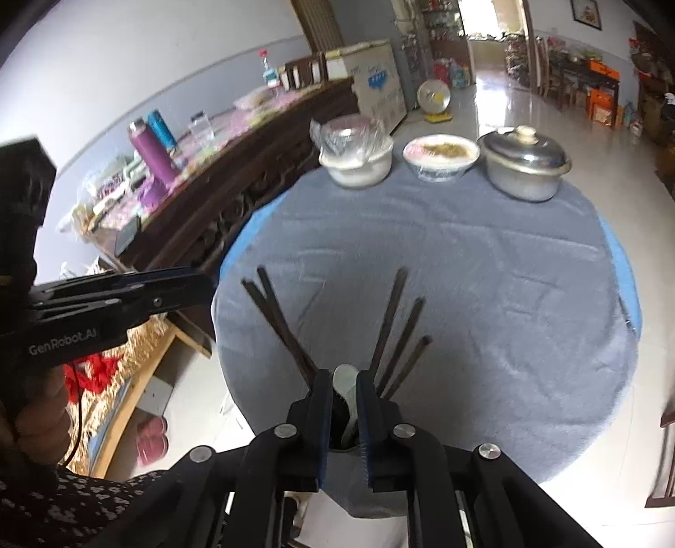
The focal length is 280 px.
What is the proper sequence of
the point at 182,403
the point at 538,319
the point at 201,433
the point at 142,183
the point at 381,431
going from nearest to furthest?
the point at 381,431 < the point at 538,319 < the point at 142,183 < the point at 201,433 < the point at 182,403

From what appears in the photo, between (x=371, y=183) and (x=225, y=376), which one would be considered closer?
(x=225, y=376)

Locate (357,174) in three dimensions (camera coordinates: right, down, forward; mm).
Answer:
(45, -233, 616)

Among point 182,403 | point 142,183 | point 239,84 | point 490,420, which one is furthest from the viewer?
point 239,84

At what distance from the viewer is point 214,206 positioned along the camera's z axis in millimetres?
593

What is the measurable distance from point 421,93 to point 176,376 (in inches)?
115.04

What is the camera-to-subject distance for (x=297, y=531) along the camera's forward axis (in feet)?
2.020

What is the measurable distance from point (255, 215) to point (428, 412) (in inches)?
23.73

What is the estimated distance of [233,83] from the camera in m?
1.473

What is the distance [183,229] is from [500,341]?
0.630 metres

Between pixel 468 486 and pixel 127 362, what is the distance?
3.924ft

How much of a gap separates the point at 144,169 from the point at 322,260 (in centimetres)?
82.6

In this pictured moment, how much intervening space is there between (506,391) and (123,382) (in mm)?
1234

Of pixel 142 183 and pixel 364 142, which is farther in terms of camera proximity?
pixel 142 183

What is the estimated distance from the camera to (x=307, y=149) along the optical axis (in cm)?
82.0

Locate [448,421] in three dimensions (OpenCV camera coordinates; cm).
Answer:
(13.8, 17.9, 28.6)

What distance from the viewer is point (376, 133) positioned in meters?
0.574

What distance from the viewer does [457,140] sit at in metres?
0.663

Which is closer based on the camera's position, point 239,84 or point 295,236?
point 295,236

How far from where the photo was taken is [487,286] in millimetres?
391

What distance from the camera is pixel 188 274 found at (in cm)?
15.3

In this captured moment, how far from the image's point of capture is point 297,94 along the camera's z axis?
845 mm

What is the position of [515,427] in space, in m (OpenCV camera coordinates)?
(0.222, 0.182, 0.251)
